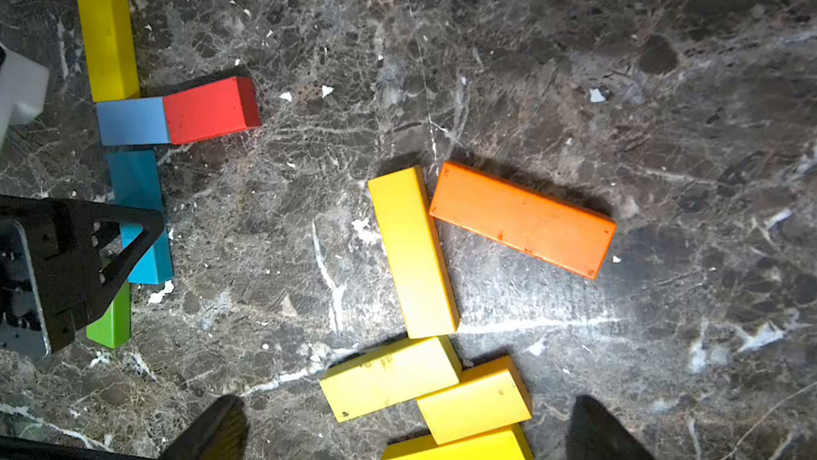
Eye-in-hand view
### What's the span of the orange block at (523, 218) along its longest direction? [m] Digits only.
0.09

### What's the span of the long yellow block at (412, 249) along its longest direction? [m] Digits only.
0.09

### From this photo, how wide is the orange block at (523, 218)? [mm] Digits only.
29

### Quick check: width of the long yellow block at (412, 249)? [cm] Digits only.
3

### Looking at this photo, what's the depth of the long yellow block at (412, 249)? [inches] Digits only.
9

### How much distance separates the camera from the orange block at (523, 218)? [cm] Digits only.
20

